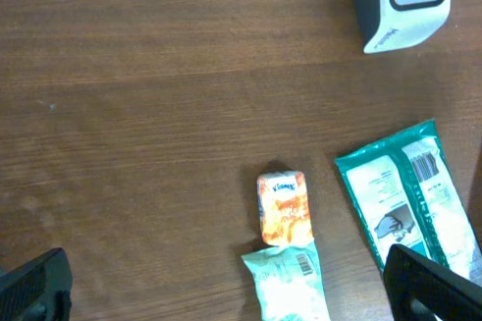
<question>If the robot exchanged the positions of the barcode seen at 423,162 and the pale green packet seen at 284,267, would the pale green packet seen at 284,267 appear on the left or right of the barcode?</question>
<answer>right</answer>
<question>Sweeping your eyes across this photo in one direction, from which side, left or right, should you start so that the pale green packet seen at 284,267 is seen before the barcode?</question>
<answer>left</answer>
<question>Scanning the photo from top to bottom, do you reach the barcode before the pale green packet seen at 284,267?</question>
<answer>yes</answer>
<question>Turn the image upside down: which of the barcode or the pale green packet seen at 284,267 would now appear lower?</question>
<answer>the barcode</answer>
